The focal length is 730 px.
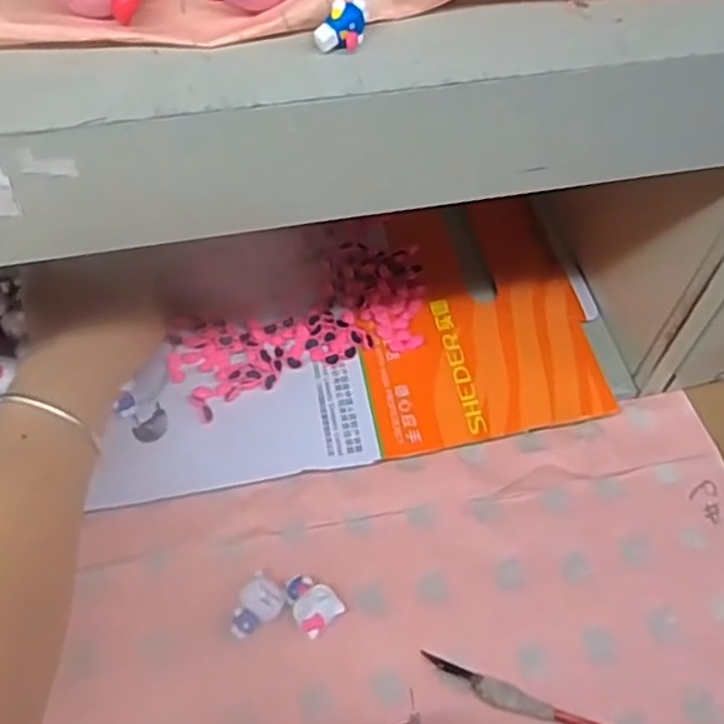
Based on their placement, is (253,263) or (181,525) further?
(253,263)

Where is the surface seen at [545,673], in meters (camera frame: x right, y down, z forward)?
(0.099, 0.167, 0.411)

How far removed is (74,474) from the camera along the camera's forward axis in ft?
1.207

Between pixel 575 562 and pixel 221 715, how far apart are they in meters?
0.216

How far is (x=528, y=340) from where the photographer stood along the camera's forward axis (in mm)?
510

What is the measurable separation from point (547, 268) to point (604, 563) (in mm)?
212

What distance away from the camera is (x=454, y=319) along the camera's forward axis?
51.9 cm

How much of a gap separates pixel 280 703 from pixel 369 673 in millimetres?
49

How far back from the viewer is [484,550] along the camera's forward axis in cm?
44.6

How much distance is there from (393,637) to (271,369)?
181 millimetres

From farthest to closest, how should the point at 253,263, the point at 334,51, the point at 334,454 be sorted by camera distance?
the point at 253,263 > the point at 334,454 > the point at 334,51

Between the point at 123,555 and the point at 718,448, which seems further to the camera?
the point at 718,448

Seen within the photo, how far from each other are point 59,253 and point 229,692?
10.02 inches

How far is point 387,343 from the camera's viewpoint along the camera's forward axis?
0.506 m

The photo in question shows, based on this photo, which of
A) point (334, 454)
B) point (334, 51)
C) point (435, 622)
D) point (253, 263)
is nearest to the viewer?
point (334, 51)

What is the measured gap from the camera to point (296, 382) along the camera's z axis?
487 mm

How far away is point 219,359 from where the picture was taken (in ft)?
1.622

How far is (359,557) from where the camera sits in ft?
1.431

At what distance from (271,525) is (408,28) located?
0.962 ft

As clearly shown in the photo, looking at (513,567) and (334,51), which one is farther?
(513,567)

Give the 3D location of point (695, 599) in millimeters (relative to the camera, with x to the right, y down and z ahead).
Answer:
(194, 137, 438)

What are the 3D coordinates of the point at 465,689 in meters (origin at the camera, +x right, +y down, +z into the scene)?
(0.055, 0.172, 0.404)

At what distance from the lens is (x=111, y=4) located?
24.9 centimetres
